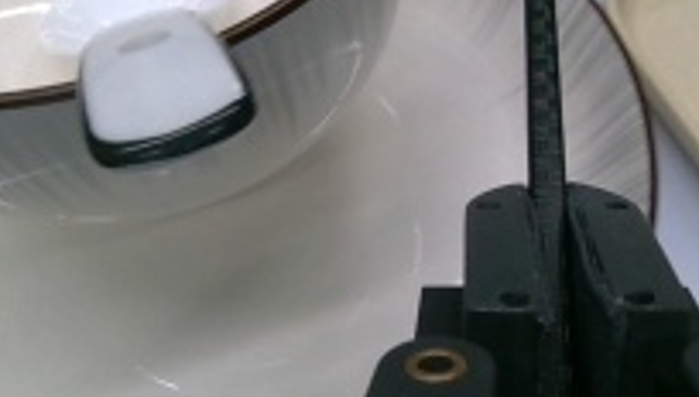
**Give me the depth of pixel x=639, y=183.**
13.6 centimeters.

**How far does the camera sit from pixel x=303, y=340?**
Pixel x=303, y=340 sits about 15.2 centimeters away.

**Measure pixel x=90, y=25 to pixel x=423, y=224, straight line.**
About 8.5 centimeters apart.

**Is pixel x=90, y=25 nearer to the camera than pixel x=296, y=124, or the other way round?**
Pixel x=296, y=124 is the nearer one.

**Say the depth of pixel x=587, y=49.**
15.9 centimeters, roughly.

**Tell me if pixel x=423, y=224 is beyond 30 centimeters from the camera.**
No

**Depth of pixel x=234, y=364 from the viewer?**
Roughly 15.2 centimeters.

